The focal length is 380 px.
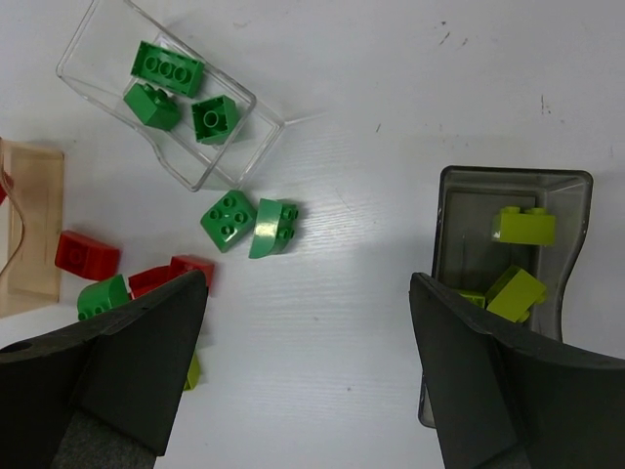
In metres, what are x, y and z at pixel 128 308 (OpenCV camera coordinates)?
(-0.052, 0.021, 0.104)

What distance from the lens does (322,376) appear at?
12.44 inches

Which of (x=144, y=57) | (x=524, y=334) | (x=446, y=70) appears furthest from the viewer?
(x=144, y=57)

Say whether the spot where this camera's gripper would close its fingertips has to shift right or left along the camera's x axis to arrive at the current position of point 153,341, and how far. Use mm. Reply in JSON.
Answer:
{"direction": "left", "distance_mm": 40}

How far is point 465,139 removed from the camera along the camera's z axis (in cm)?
28.2

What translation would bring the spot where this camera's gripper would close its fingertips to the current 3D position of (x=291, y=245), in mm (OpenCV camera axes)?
(-19, -7, 170)

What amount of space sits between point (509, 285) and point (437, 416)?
15.9 centimetres

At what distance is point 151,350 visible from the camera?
0.104m

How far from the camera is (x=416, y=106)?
291mm

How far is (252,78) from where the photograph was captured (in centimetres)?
32.4

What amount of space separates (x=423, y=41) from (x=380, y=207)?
130 millimetres

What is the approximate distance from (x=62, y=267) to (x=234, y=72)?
0.242 metres

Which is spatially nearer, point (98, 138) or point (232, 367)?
point (232, 367)

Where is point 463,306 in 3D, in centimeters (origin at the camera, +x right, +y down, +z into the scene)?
(3.9, 2.1, 10.5)

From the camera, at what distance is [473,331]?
8.7 cm

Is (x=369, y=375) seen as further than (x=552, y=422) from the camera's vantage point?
Yes

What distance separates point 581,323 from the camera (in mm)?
266

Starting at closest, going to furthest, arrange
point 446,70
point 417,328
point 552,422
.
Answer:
point 552,422
point 417,328
point 446,70

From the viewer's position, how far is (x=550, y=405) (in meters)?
0.057

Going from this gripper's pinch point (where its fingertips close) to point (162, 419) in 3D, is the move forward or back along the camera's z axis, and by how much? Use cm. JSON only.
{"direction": "back", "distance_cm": 3.8}

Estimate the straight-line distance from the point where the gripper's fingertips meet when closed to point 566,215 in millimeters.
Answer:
175

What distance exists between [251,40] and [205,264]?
0.636 feet

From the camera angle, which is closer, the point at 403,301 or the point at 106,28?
the point at 403,301

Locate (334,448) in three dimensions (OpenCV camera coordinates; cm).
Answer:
(1.1, 18.0, 31.5)

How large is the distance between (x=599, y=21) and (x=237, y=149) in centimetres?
28.0

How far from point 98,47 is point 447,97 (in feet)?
1.074

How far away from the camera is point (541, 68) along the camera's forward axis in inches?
10.55
